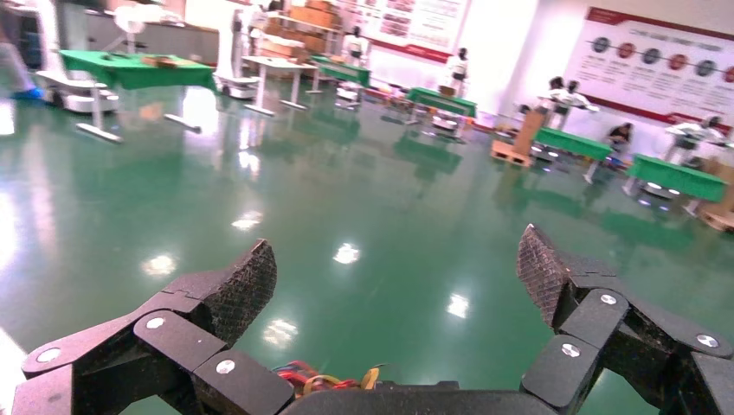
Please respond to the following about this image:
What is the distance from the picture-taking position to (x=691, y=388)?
0.261ft

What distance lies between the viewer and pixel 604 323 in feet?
0.289

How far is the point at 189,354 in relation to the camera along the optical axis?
79 millimetres
